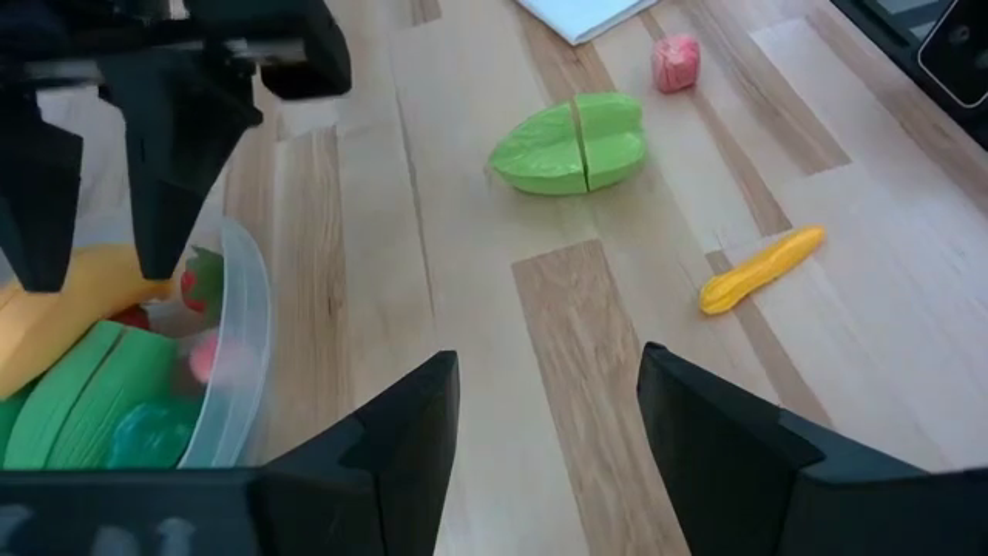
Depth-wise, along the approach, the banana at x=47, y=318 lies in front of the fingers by 9 cm.
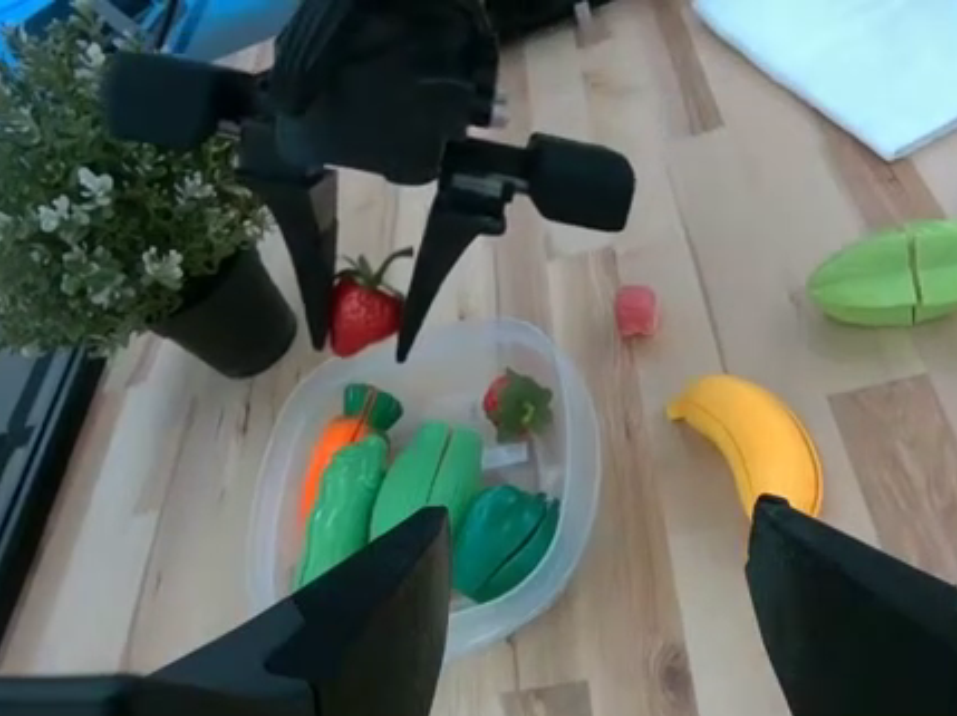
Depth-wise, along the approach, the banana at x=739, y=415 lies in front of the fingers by 21 cm.
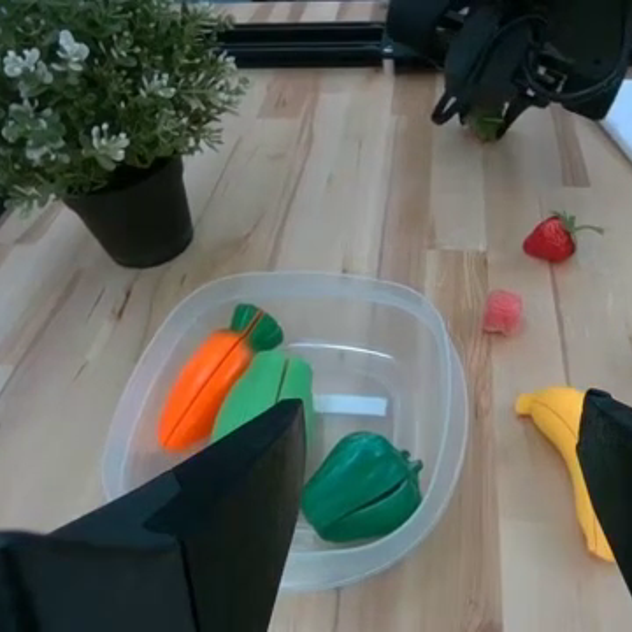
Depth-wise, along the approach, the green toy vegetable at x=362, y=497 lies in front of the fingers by 12 cm.
